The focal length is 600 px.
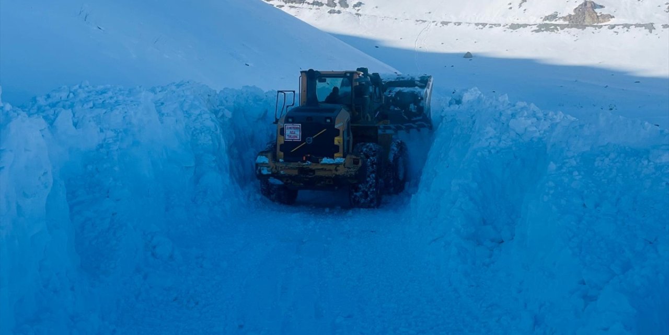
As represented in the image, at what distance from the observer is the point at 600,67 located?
103 feet

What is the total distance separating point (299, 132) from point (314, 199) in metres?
1.79

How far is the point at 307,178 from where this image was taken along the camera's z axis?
964cm

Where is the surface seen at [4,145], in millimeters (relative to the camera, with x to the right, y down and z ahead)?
(-2996, -202, 5438)

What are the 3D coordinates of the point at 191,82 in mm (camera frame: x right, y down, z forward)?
(-2662, -1582, 11156)

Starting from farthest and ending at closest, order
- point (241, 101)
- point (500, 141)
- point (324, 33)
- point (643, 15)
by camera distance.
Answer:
point (643, 15) > point (324, 33) > point (241, 101) > point (500, 141)

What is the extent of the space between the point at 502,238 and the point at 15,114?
5.34 metres

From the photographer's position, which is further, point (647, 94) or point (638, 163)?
point (647, 94)

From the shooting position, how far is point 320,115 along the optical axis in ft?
31.4

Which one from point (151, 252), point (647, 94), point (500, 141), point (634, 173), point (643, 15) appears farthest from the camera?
point (643, 15)

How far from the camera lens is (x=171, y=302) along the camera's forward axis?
20.3 feet

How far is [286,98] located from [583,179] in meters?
7.70

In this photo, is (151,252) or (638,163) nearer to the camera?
(638,163)

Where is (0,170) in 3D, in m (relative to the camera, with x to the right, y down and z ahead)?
(-2.88, 0.03, 5.17)

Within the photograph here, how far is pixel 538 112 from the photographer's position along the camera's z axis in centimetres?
938

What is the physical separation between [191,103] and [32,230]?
5.08m

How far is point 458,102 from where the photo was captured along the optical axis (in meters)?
13.1

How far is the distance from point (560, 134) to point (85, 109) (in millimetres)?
6205

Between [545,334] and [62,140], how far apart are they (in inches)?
225

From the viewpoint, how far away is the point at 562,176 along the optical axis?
6.30 m

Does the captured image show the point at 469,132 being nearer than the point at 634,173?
No

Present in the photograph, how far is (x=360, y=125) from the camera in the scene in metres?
10.7

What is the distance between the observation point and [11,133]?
5.55 metres
